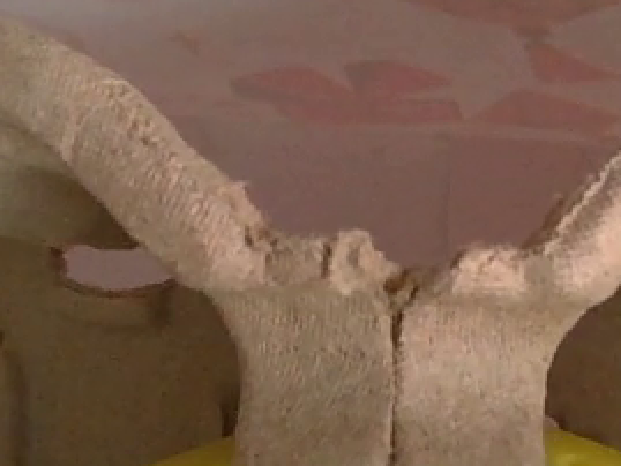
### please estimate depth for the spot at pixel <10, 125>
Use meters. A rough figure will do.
0.08 meters

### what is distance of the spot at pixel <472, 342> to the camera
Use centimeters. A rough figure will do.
7 centimeters

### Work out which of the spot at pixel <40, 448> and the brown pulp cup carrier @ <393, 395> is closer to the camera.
the brown pulp cup carrier @ <393, 395>

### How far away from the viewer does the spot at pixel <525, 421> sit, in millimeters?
68 millimeters

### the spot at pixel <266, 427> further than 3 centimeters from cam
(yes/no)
yes

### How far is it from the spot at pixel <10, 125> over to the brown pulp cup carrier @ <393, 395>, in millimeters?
38 millimeters

